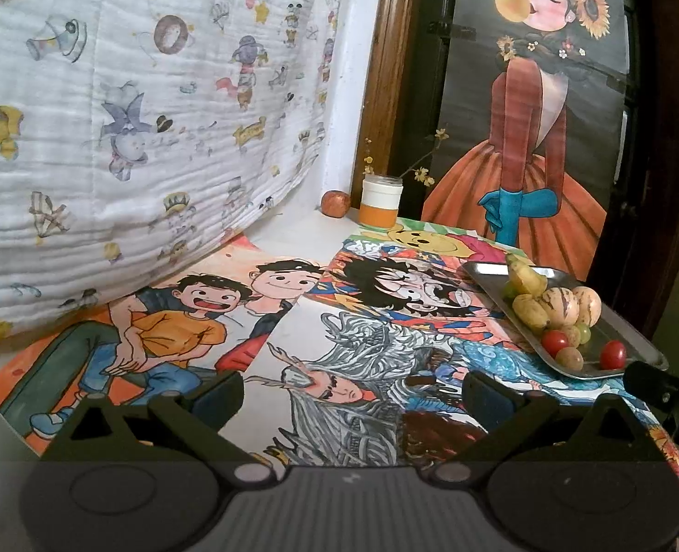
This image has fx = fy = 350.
Give me the range from the camera to the surface at (x=459, y=145).
a: 0.406 meters b: 0.890 meters

b

Between the surface at (x=311, y=457) and the surface at (x=215, y=313), what's closest to the camera?
a: the surface at (x=311, y=457) b: the surface at (x=215, y=313)

a

what is distance of the surface at (x=376, y=67) to the camera
a: 0.678 meters b: 1.419 meters

a

Give me the direct distance from the surface at (x=311, y=457) to the surface at (x=376, y=67).
a: 1.578 meters b: 0.547 meters c: 1.109 meters d: 0.779 meters

d

So which is further, the surface at (x=527, y=440) or the surface at (x=402, y=364)?
a: the surface at (x=402, y=364) b: the surface at (x=527, y=440)

a

how far away is the surface at (x=527, y=440) from the surface at (x=466, y=217)
a: 0.219 meters b: 0.969 meters c: 0.461 meters d: 2.040 meters

b

What's the depth to the surface at (x=466, y=217)?
a: 1.752 meters b: 0.954 meters c: 3.218 meters

b

